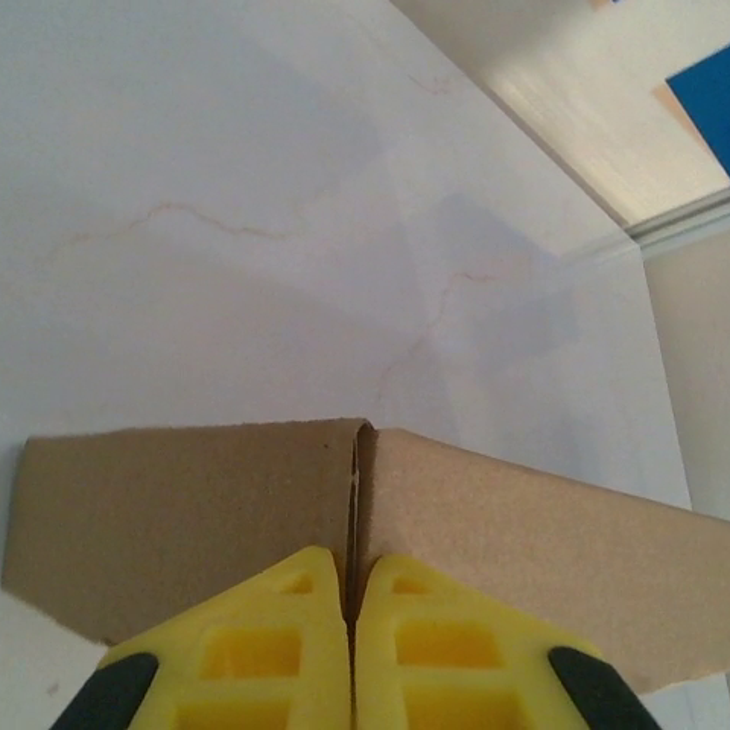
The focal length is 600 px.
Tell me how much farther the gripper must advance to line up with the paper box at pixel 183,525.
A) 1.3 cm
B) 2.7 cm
B)
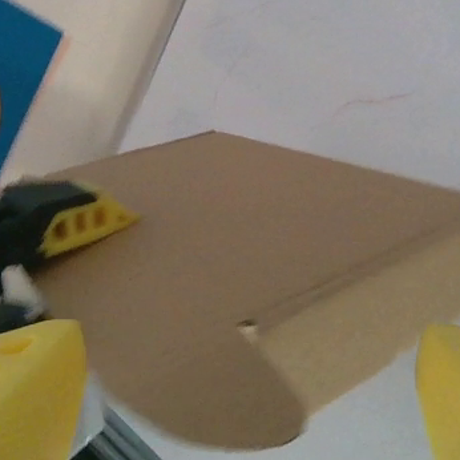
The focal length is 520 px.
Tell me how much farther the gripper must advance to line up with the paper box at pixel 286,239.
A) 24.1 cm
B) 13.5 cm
B)
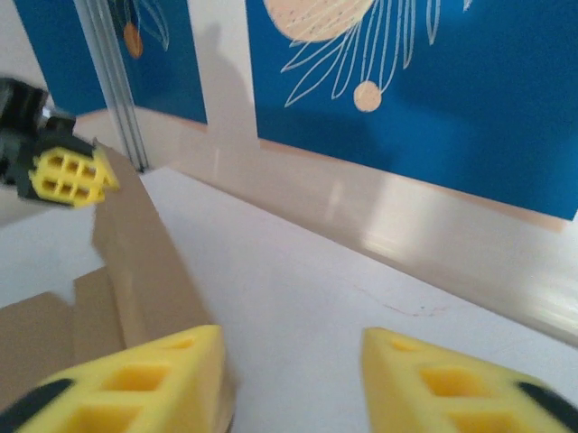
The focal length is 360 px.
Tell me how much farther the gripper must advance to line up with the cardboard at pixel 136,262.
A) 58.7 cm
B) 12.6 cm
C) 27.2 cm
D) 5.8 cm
B)
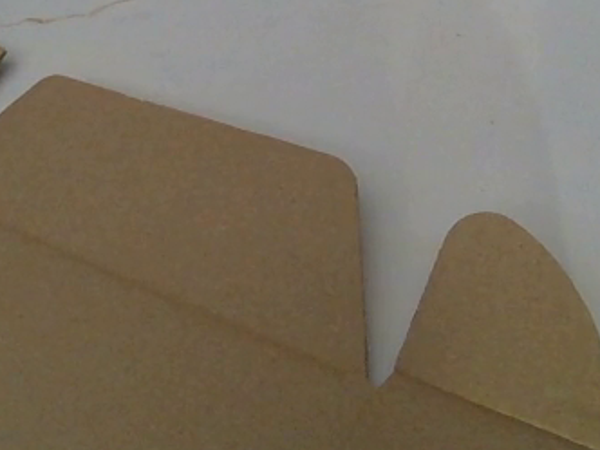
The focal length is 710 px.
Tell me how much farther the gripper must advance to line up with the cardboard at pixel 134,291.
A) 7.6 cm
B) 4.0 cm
A)
